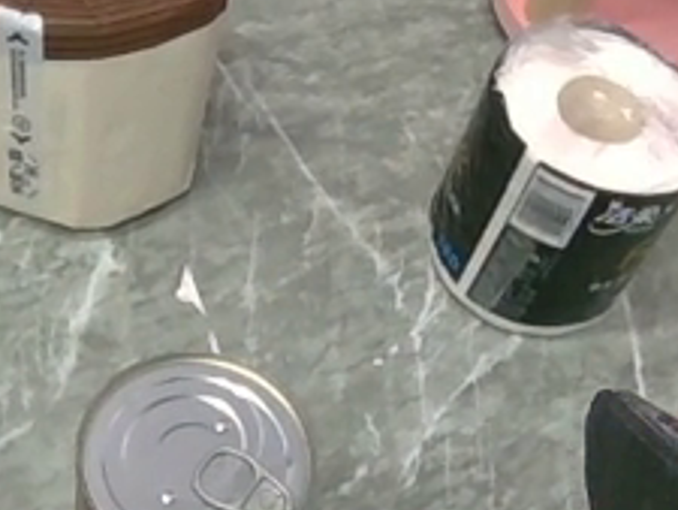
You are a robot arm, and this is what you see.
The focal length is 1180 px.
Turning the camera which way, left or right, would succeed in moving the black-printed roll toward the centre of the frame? Right
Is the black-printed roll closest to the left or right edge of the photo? Right
